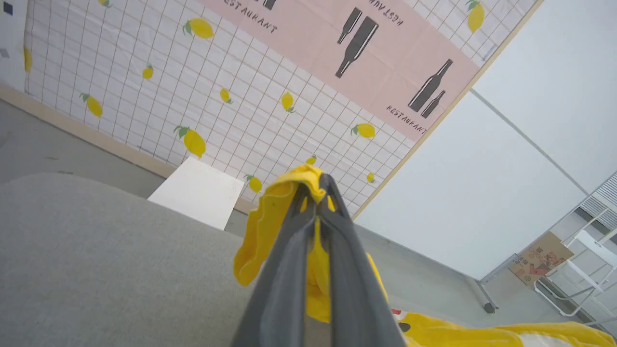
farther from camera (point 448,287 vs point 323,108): point 448,287
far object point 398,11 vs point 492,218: point 492,218
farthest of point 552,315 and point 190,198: point 552,315
